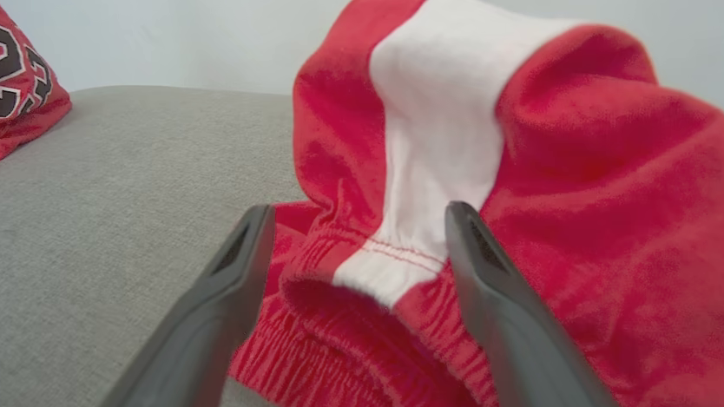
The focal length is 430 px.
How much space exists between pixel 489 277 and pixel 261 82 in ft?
2.073

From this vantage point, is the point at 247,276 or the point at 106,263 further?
the point at 106,263

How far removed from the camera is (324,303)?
4.76 inches

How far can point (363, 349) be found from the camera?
0.113 metres

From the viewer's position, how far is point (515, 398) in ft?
0.220

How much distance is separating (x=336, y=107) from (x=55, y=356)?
0.150m

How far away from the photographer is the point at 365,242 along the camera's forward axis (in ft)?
0.383

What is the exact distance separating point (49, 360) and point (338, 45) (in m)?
0.164

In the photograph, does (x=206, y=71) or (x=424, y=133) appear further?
(x=206, y=71)

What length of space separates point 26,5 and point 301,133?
0.981 m

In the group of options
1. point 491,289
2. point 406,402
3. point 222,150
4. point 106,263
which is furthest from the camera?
point 222,150

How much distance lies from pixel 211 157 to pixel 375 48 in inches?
7.91

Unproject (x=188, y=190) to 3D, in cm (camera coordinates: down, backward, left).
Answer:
(-0.8, -25.2, 10.2)

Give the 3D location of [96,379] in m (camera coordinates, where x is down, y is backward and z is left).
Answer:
(0.065, -0.156, 0.098)

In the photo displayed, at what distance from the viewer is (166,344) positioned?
0.232 ft

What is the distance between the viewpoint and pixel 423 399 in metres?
0.105

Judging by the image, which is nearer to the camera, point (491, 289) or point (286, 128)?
point (491, 289)

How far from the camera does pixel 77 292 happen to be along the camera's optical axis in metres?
0.193

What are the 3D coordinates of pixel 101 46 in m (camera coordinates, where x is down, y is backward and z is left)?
(-0.286, -0.772, 0.473)

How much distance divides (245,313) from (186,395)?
2.4cm

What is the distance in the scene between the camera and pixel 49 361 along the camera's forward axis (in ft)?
0.543

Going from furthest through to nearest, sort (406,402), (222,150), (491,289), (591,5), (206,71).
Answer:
(206,71) → (591,5) → (222,150) → (406,402) → (491,289)

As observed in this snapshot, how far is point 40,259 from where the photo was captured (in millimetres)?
217
